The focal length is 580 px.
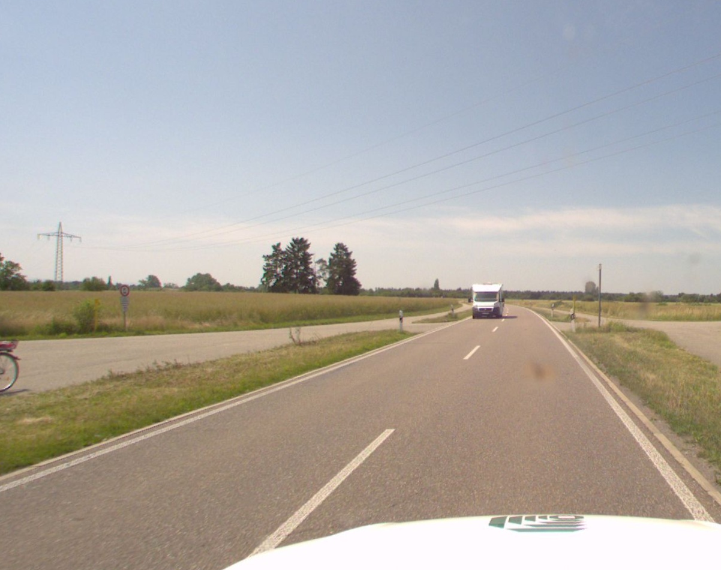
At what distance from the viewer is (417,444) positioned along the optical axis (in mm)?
6123

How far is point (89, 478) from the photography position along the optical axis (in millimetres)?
5945

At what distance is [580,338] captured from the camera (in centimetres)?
1979

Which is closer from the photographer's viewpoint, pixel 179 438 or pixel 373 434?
pixel 373 434

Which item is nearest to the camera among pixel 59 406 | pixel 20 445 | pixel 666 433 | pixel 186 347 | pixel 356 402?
pixel 666 433

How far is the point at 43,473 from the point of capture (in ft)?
20.7

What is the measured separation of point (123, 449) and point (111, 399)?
3.73 meters

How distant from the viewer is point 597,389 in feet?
28.7

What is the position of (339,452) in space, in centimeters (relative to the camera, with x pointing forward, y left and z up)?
(610, 14, -165)

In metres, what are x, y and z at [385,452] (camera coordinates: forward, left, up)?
(5.95, -0.30, -1.65)

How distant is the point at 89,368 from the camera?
17.0 m

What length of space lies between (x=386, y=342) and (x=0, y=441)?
534 inches

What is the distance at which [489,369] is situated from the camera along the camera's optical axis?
39.9ft

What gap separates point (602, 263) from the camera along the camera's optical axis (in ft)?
74.8

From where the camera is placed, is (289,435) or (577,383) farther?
(577,383)

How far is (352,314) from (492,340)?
3400cm

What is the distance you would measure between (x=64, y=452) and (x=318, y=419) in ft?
8.36

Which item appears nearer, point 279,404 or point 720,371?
point 279,404

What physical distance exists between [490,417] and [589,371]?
16.0ft

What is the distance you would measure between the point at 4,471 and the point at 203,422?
7.23 feet

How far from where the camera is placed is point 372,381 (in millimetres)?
11142

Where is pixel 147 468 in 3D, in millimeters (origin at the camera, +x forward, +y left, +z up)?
(6116, 1822, -1676)

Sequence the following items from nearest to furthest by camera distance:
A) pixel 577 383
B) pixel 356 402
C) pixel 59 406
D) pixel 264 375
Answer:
pixel 356 402 < pixel 577 383 < pixel 59 406 < pixel 264 375
